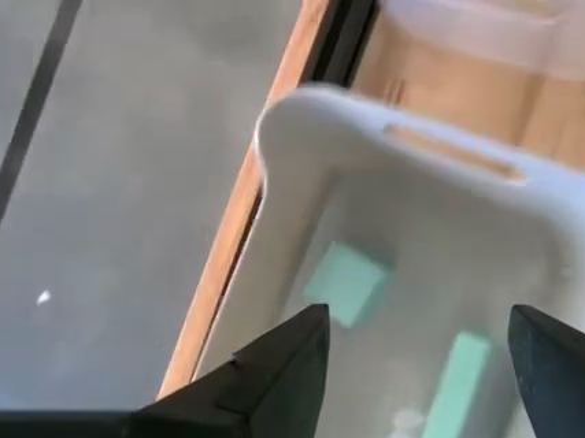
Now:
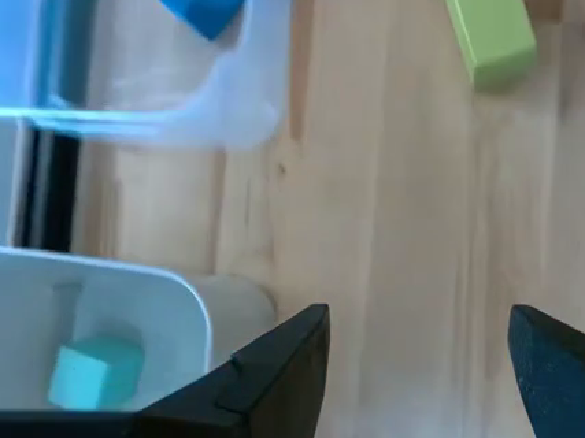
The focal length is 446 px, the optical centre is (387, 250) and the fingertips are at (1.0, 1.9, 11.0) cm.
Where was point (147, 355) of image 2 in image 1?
[398, 274]
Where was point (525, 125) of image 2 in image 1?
out of view
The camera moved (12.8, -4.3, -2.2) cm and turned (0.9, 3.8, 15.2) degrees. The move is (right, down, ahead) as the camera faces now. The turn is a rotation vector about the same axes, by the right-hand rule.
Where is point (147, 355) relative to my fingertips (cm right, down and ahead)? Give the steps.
In image 1: (398, 274)
Lens distortion: small
Corrected for the turn = (398, 274) rotated by (-0.9, -3.8, -15.2) degrees = (376, 281)
Shift in x = 376 - 147 = 229 px
Pixels from centre = 376 - 387 = -11 px
Depth = (focal length * move right - pixels from centre * move ahead) / shift = (446 * 12.8 - (-11) * (-2.2)) / 229 = (5708.8 - 24.2) / 229 = 5684.6 / 229 = 24.8 cm
Right of the camera: about -13.5 cm
Down from the camera: about 5.9 cm
Offset = (right, down, depth) - fingertips = (-13.5, 5.9, 24.8) - (1.0, 1.9, 11.0) = (-14.5, 4.0, 13.8) cm
Between the fingers? no
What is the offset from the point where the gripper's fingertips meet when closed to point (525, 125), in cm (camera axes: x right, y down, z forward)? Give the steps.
In image 1: out of view, so can't triangulate
Depth by eye: about 21.9 cm
Right of the camera = (x - centre x) * depth / focal length = (525 - 387) * 21.9 / 446 = 6.8 cm
Down from the camera = (y - centre y) * depth / focal length = (125 - 250) * 21.9 / 446 = -6.1 cm
Offset = (right, down, depth) - fingertips = (6.8, -6.1, 21.9) - (1.0, 1.9, 11.0) = (5.8, -8.0, 10.9) cm
Between the fingers? no
